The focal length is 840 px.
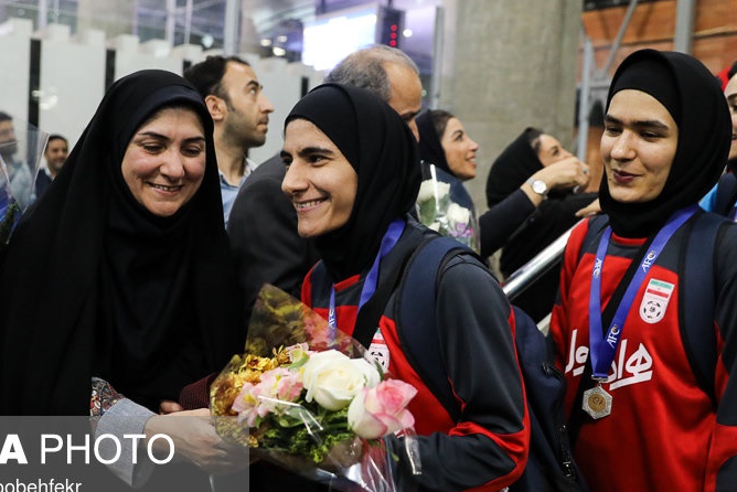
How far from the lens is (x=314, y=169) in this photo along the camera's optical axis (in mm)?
1720

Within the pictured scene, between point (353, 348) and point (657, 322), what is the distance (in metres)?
0.66

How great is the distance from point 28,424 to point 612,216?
1.31 meters

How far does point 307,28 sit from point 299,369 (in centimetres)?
716

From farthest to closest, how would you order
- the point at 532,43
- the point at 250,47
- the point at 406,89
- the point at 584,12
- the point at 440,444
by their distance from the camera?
the point at 584,12
the point at 250,47
the point at 532,43
the point at 406,89
the point at 440,444

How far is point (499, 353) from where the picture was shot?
151cm

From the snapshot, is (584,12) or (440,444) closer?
(440,444)

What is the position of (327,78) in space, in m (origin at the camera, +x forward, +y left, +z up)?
(2.77, 0.13, 0.55)

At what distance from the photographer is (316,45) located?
819 centimetres

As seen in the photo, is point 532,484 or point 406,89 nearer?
point 532,484

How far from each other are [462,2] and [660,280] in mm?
5754

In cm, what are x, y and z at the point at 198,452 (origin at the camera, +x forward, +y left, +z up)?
(162, 32, -39)

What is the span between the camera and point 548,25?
6734 mm

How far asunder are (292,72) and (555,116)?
8.39 ft

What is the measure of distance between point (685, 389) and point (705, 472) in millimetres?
170

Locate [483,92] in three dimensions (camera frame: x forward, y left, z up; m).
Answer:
(6.89, -0.95, 1.26)

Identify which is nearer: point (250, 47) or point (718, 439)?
point (718, 439)

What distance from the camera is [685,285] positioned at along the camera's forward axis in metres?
1.68

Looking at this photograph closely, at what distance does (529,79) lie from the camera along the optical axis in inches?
267

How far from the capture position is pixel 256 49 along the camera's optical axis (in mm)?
8039

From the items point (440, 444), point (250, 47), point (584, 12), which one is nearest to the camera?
point (440, 444)

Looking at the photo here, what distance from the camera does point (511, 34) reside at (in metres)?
6.76

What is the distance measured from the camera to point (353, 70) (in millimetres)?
2742
